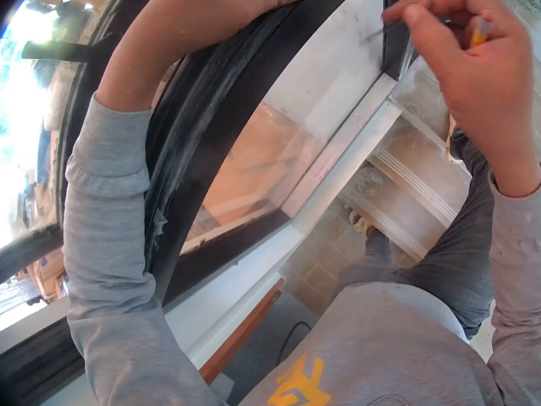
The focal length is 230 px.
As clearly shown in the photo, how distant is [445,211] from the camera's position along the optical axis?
841 mm

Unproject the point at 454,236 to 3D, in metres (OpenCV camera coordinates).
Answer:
(0.346, 0.067, 0.333)

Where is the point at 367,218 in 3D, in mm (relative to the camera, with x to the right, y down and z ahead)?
(515, 81, 1152)

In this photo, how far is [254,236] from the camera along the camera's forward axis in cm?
92.9

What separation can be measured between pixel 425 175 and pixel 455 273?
0.724 m

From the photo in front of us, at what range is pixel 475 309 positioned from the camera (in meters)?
0.267

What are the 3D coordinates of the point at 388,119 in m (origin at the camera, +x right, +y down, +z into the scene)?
(0.459, -0.339, 0.785)

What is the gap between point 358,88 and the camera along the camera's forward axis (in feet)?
2.422

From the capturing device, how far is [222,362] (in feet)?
2.989

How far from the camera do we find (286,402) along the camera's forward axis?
6.01 inches

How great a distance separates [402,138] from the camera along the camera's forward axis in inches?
35.07

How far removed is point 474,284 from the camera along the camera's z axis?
27.1 centimetres

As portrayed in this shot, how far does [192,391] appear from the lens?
0.168m

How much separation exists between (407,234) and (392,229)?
0.283 ft

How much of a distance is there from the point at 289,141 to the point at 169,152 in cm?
84.7
